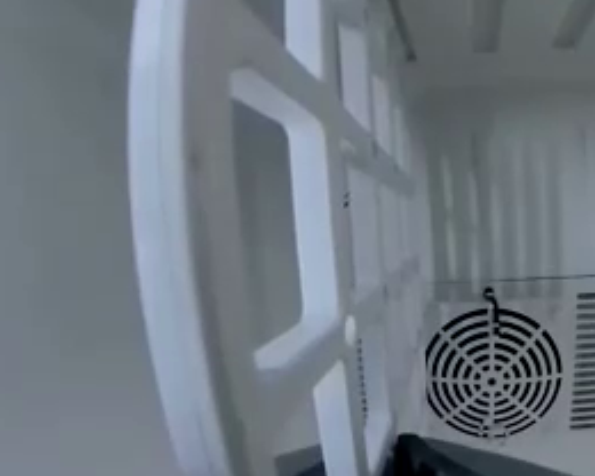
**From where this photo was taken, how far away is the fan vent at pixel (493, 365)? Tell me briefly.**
Roughly 6.5 inches.

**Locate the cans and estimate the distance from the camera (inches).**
This photo doesn't show any cans.

